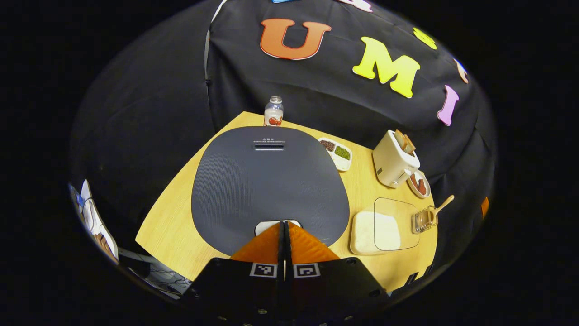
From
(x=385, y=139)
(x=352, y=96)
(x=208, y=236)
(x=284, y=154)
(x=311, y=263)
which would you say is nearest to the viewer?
(x=311, y=263)

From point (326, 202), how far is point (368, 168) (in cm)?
44.9

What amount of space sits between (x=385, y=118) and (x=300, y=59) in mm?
518

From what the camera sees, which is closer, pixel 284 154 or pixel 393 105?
pixel 284 154

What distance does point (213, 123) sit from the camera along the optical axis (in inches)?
32.37

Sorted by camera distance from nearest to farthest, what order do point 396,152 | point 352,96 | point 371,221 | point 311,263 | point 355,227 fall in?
point 311,263
point 371,221
point 355,227
point 396,152
point 352,96

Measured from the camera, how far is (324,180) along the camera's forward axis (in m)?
0.20

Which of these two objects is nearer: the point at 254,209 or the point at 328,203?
the point at 254,209

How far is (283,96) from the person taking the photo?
61.9 centimetres

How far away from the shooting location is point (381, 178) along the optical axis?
465mm

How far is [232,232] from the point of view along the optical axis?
132mm

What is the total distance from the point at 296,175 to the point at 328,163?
58 mm

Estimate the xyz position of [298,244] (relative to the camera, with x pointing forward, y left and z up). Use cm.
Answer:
(9.7, -0.8, -7.1)

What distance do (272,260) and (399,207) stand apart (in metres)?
0.42

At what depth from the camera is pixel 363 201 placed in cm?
40.2

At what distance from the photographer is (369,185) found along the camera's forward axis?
1.498 ft

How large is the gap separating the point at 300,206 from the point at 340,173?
0.35 metres

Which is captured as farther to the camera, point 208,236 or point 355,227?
point 355,227

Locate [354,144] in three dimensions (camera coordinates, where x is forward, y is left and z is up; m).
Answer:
(0.636, -0.317, 0.114)

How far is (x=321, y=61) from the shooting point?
1.551 feet

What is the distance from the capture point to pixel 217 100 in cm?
69.9

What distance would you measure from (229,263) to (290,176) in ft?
0.47

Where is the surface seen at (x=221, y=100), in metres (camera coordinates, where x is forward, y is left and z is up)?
(0.700, 0.389, 0.430)
